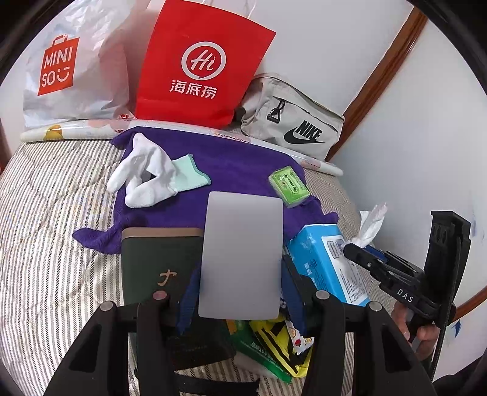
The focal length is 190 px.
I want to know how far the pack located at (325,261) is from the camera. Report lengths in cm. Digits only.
22.5

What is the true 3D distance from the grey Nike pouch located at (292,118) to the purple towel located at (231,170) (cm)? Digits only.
22.2

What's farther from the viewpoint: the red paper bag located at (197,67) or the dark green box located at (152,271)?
red paper bag

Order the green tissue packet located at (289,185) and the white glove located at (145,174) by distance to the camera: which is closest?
white glove

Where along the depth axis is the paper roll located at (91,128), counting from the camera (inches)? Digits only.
8.7

